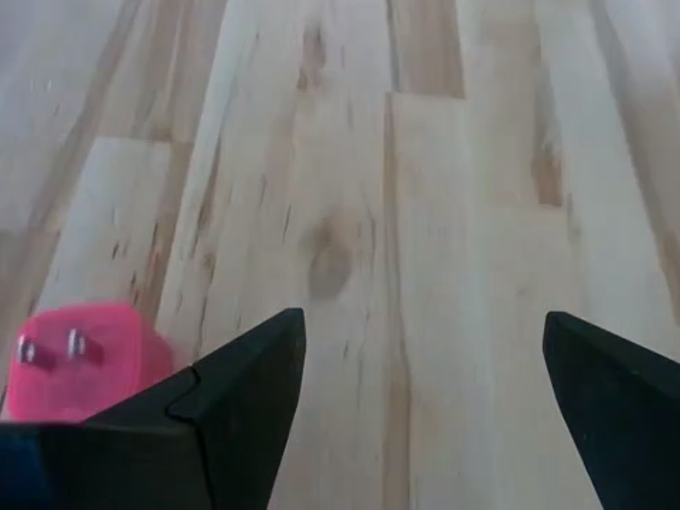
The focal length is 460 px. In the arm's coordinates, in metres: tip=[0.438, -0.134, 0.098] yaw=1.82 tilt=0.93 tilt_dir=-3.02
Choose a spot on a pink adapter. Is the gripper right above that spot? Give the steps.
Pink adapter: at (91, 356)
Where the gripper would land: (377, 416)
Offset right in the picture ≈ -0.089 m
Offset up in the picture ≈ 0.004 m
Picture right, in the arm's axes = (cos(yaw), sin(yaw)) = (cos(1.82), sin(1.82)) = (-0.247, 0.969)
Picture up, in the arm's axes = (-sin(yaw), cos(yaw)) = (-0.969, -0.247)
Move = offset right × picture right + offset up × picture up = -0.089 × (-0.247, 0.969) + 0.004 × (-0.969, -0.247) = (0.018, -0.087) m
New position = tip + move = (0.438, -0.134) + (0.018, -0.087) = (0.456, -0.221) m
Distance to move = √(0.018² + (-0.087)²) = 0.089 m
Lined up (within 0.02 m)? 0.089 ≥ 0.02, so no
